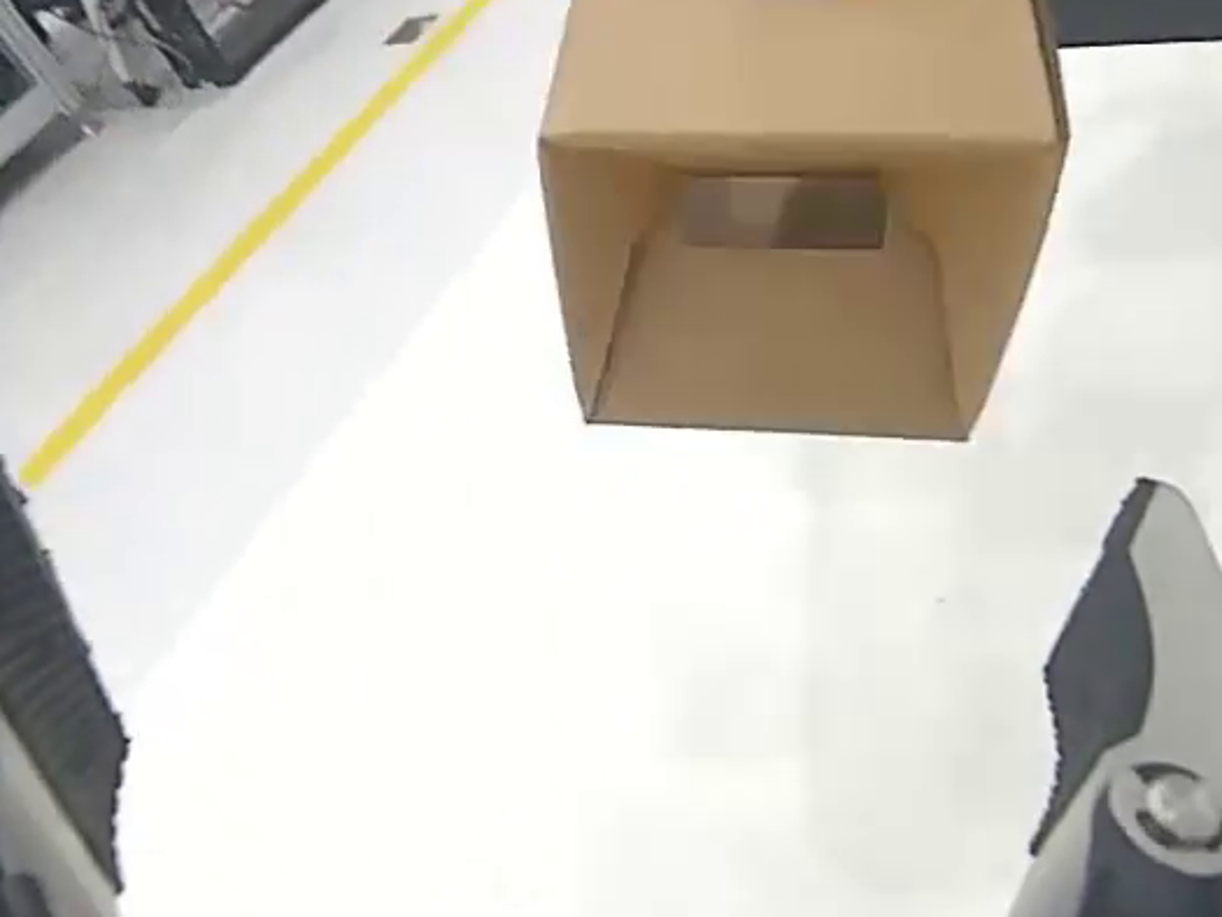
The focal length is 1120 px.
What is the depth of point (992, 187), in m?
0.184
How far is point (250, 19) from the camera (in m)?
2.966
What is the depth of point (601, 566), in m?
0.472
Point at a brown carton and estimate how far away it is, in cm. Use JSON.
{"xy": [778, 275], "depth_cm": 22.7}
